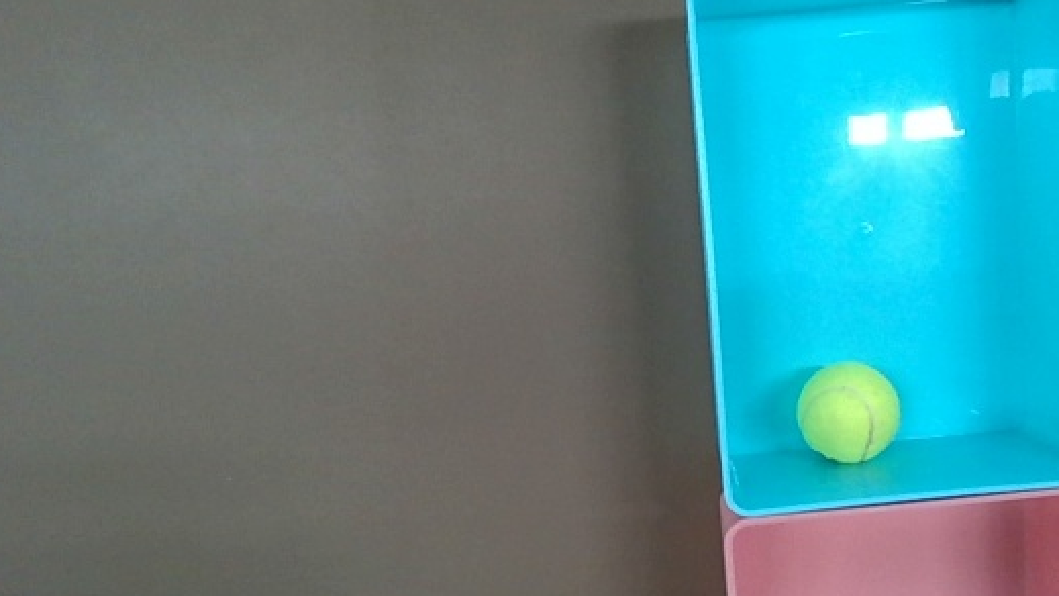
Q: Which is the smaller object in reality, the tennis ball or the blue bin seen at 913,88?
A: tennis ball
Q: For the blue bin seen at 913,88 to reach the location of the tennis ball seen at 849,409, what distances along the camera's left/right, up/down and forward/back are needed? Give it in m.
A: left by 0.054; down by 0.216; back by 0.035
